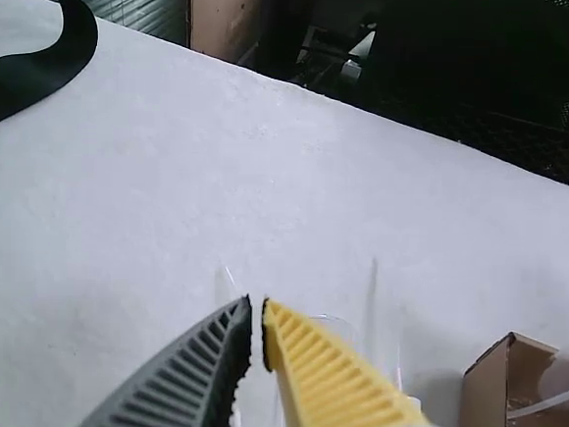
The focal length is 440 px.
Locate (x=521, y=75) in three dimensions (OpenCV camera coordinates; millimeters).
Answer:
(312, -182, 588)

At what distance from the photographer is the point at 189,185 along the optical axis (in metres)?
0.33

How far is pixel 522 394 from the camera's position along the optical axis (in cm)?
24.1

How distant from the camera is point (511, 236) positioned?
1.181 ft

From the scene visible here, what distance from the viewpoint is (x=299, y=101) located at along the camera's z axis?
1.431 feet

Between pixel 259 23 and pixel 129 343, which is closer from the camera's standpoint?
pixel 129 343

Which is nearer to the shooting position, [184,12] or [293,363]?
[293,363]

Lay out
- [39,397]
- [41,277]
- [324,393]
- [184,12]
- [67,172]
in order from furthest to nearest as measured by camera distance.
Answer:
[184,12] > [67,172] > [41,277] > [39,397] > [324,393]

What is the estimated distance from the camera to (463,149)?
432mm

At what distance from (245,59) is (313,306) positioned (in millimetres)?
1190

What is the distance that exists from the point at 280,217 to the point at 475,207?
172mm

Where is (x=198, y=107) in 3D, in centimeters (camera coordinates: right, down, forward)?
(-7.7, -9.5, 40.0)

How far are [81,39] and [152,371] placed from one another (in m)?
0.42

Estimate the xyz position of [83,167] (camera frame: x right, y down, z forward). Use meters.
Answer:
(-0.146, -0.033, 0.324)

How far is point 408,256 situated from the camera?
325 mm

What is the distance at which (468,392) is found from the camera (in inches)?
9.85

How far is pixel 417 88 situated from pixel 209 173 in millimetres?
418

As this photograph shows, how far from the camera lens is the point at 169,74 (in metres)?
0.43

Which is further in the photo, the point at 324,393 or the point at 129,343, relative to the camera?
the point at 129,343

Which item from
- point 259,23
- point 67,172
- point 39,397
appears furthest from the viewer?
point 259,23

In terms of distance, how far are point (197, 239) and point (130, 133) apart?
119mm

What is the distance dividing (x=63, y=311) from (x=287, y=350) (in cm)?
18.7

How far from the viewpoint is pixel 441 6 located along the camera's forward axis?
55.3 centimetres
